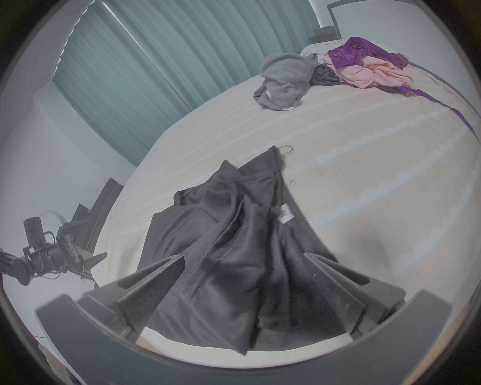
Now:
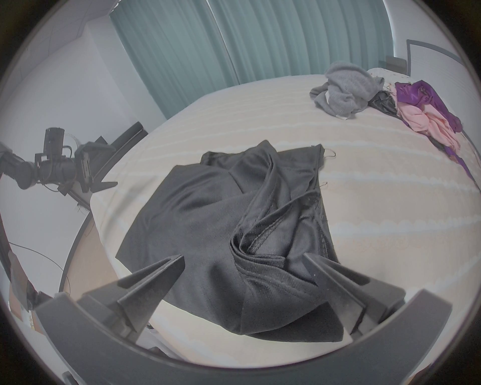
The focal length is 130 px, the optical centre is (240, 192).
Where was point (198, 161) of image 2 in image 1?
[172, 203]
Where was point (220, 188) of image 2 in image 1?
[197, 225]
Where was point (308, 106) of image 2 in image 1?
[255, 110]
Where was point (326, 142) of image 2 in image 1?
[280, 139]
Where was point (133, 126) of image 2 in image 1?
[107, 184]
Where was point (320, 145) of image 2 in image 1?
[273, 147]
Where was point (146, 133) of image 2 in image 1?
[121, 187]
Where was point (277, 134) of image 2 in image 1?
[234, 150]
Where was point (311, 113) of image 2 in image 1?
[259, 116]
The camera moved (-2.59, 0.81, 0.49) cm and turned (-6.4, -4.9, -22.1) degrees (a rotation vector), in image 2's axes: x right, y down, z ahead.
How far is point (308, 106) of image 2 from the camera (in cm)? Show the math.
Match in image 1: (255, 110)
Lens distortion: too large to triangulate
Depth ≈ 30.3 cm
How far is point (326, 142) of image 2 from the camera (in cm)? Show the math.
Match in image 1: (280, 139)
Lens distortion: too large to triangulate
Depth ≈ 19.3 cm
